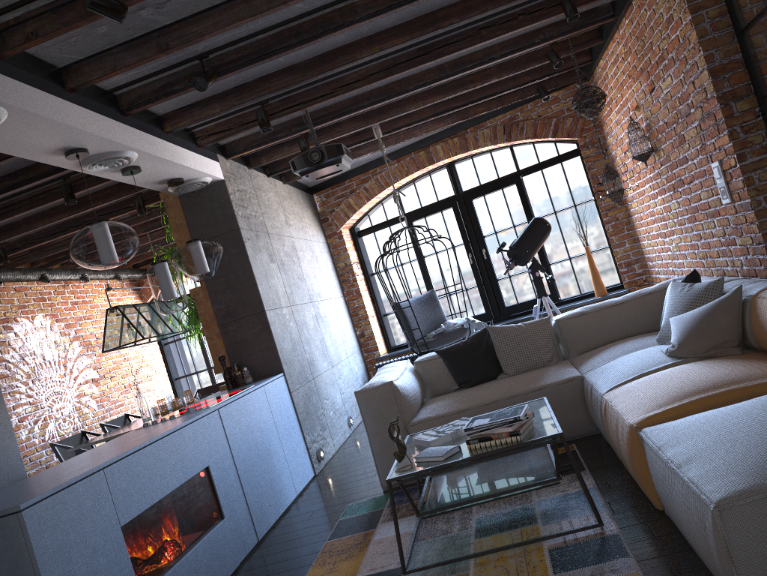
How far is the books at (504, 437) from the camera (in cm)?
289.3
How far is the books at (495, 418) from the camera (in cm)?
289.8
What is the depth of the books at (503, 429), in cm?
291.4
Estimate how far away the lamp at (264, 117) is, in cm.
468.3
